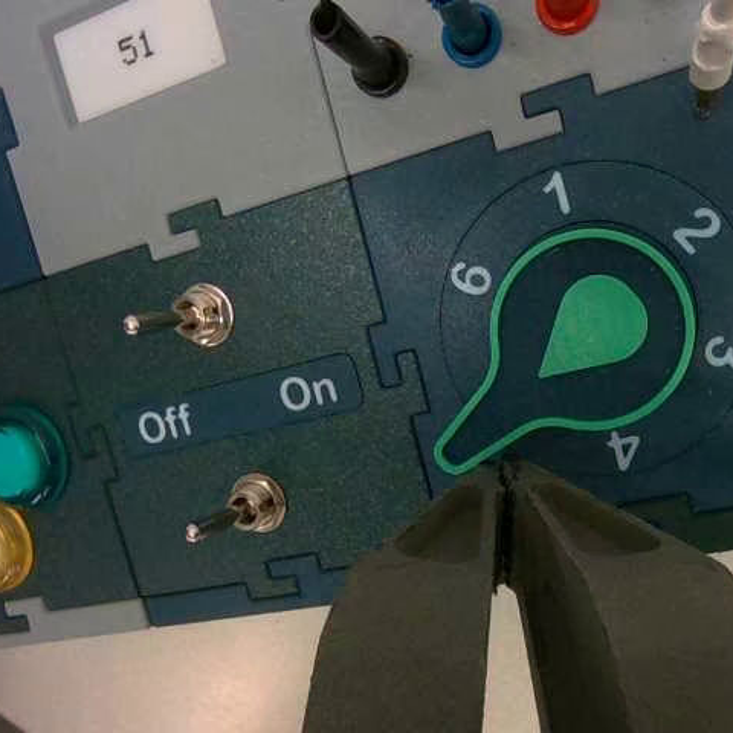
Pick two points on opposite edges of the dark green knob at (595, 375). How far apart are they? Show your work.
Real size ~ 4.1 cm
Endpoints: (489, 333), (664, 402)
Apparent size = sqrt((664 - 489)**2 + (402 - 333)**2) = 188 px
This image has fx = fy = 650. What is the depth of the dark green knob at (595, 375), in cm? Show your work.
Distance from the camera = focal length * real size / apparent size = 650 * 4.1 / 188 = 14.2 cm
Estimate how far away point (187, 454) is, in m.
0.186
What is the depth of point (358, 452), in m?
0.173
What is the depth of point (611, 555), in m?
0.088
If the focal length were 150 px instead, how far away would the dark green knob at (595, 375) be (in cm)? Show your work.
Distance from the camera = focal length * real size / apparent size = 150 * 4.1 / 188 = 3.3 cm
